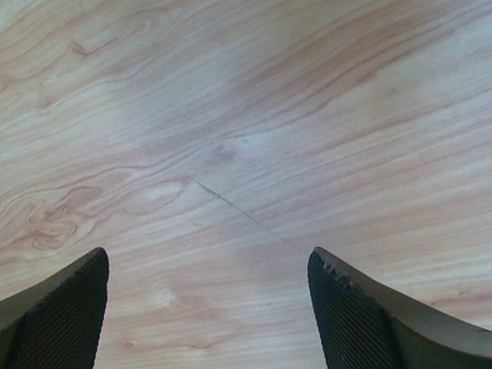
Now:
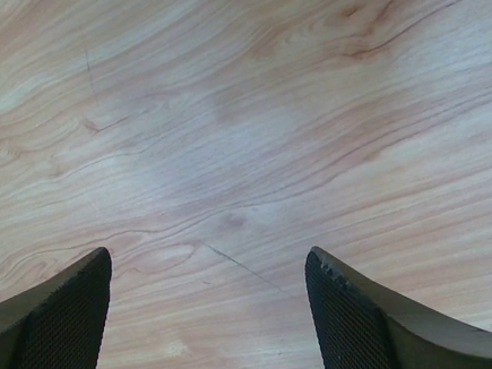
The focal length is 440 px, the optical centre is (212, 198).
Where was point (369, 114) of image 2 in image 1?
[365, 29]
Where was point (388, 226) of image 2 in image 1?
[383, 158]
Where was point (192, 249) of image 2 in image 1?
[181, 187]
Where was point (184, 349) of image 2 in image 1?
[173, 299]
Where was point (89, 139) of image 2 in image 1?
[78, 65]
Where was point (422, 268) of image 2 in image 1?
[418, 206]
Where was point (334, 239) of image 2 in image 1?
[326, 173]
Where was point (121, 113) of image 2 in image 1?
[109, 34]
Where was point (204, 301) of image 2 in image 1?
[193, 245]
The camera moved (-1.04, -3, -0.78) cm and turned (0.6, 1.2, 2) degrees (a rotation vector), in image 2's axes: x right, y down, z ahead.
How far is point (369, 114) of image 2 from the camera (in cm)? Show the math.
Match in image 1: (365, 29)
Lens distortion: small
Corrected for the turn = (365, 29) rotated by (-0.6, -1.2, -2) degrees = (348, 30)
Shift in y = 30 - 114 = -84 px
Pixels from centre = 30 - 198 = -168 px
Depth = (focal length · move down - pixels from centre · move ahead) / shift = (440 · (-3) - (-168) · (-0.78)) / (-84) = (-1320 - 131.04) / (-84) = -1451.04 / (-84) = 17.3 cm
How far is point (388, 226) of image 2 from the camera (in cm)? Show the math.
Match in image 1: (383, 158)
Lens distortion: small
Corrected for the turn = (383, 158) rotated by (-0.6, -1.2, -2) degrees = (371, 157)
Shift in y = 157 - 226 = -69 px
Pixels from centre = 157 - 198 = -41 px
Depth = (focal length · move down - pixels from centre · move ahead) / shift = (440 · (-3) - (-41) · (-0.78)) / (-69) = (-1320 - 31.98) / (-69) = -1351.98 / (-69) = 19.6 cm
